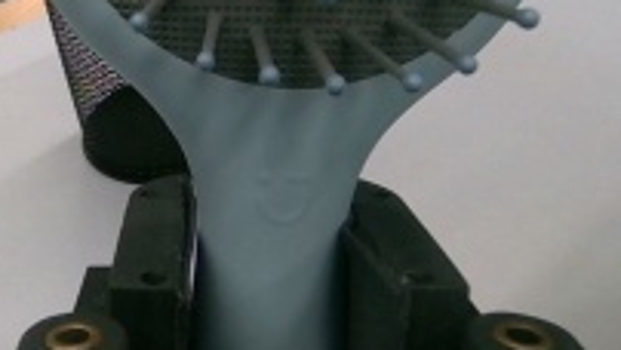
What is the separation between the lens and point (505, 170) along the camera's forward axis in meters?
0.288

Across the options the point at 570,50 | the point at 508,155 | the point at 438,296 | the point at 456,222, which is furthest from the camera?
the point at 570,50

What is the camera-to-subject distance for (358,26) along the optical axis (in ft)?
0.263

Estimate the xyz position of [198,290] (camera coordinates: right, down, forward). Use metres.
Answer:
(-0.015, 0.016, 0.090)

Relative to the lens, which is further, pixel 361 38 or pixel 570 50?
pixel 570 50

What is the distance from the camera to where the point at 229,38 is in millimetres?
79

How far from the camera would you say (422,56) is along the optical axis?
0.082 meters

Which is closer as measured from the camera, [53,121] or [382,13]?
[382,13]

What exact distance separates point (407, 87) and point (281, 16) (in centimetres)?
1.7

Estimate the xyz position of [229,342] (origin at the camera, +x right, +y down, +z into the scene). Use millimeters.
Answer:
(-11, 22, 88)

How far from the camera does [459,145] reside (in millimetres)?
301

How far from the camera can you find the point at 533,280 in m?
0.242

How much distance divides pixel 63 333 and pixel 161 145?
21.6 cm

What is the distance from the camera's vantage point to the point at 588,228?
0.260 meters

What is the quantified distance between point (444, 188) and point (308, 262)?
0.199m

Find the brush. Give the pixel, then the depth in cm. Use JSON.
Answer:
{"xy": [278, 161], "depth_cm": 8.5}

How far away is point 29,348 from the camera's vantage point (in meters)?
0.065

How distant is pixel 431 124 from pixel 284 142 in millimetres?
237
